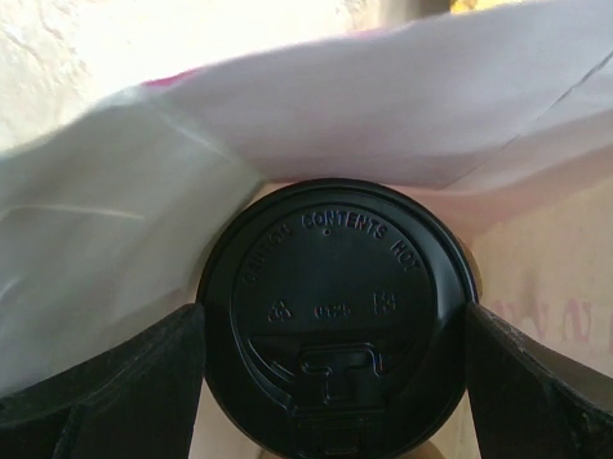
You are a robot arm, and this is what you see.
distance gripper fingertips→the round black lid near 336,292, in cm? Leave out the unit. 1.1
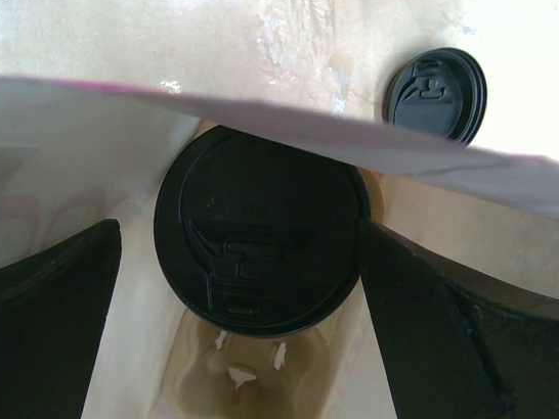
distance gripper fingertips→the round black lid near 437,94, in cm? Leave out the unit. 25.1
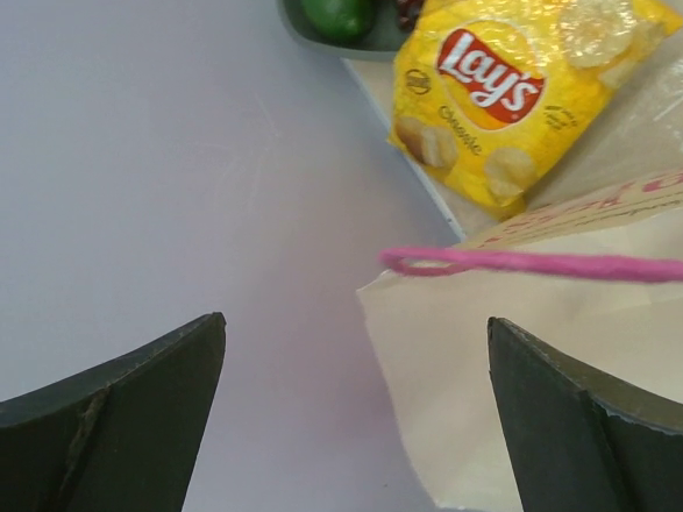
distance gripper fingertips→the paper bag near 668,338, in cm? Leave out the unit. 34.9
